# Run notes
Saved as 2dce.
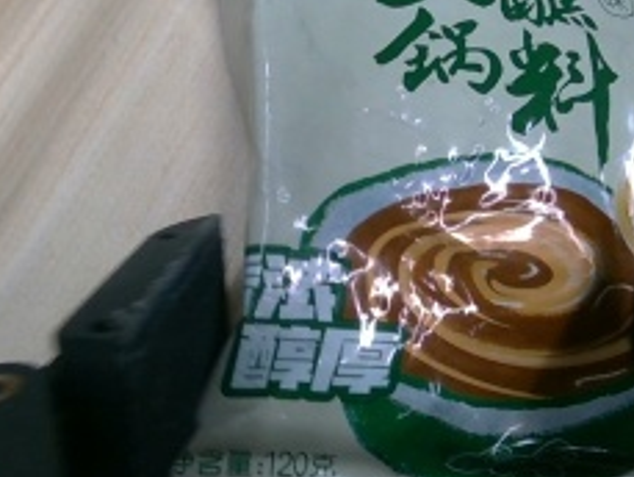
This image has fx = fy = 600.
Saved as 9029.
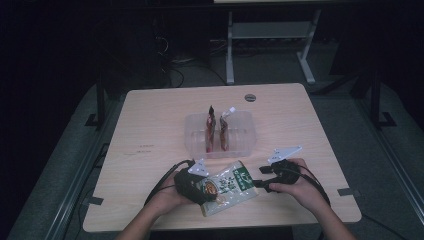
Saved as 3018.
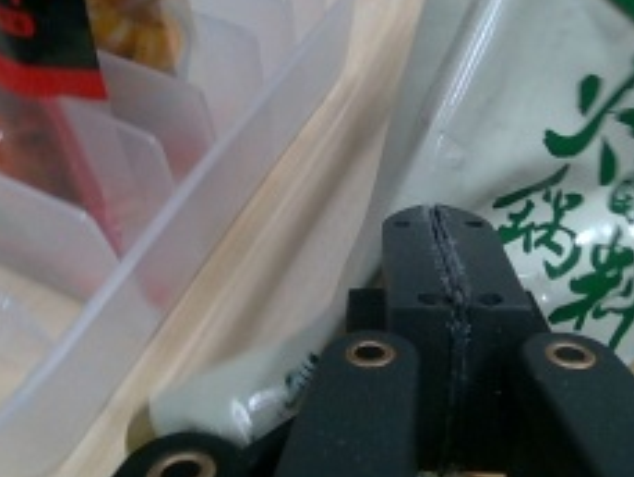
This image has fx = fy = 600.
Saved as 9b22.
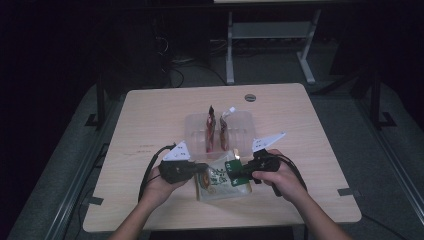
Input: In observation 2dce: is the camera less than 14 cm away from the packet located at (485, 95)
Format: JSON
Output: {"estimate": true}
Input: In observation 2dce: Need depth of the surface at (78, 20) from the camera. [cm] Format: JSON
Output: {"estimate_cm": 13.0}
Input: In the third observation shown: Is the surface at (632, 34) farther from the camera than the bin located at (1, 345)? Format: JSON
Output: {"estimate": false}
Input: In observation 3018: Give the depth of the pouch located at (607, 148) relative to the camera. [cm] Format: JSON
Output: {"estimate_cm": 12.3}
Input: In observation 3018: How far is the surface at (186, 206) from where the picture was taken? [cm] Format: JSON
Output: {"estimate_cm": 17.5}
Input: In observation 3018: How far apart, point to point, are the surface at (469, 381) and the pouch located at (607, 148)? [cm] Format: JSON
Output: {"estimate_cm": 7.3}
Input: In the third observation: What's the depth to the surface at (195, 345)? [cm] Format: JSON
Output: {"estimate_cm": 20.1}
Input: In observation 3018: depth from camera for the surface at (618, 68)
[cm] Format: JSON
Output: {"estimate_cm": 11.6}
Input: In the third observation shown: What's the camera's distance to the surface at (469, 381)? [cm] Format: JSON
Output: {"estimate_cm": 7.7}
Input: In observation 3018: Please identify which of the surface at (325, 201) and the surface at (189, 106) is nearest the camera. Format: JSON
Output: {"estimate": "surface at (189, 106)"}
